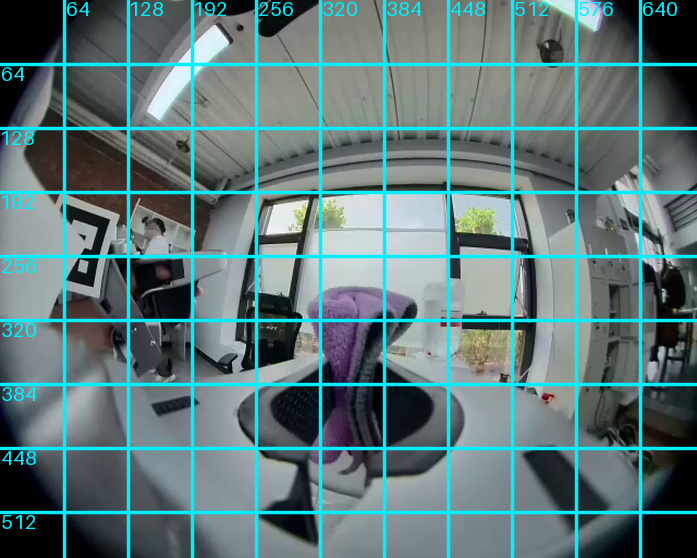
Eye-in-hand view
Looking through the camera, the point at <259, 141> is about 5ft away.
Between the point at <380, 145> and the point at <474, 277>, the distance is 6ft.
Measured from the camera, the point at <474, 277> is 5ft away.
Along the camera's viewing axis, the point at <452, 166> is 4ft out.
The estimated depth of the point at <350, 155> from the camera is 5ft.
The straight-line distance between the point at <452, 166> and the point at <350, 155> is 4ft.
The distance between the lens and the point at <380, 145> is 5ft.
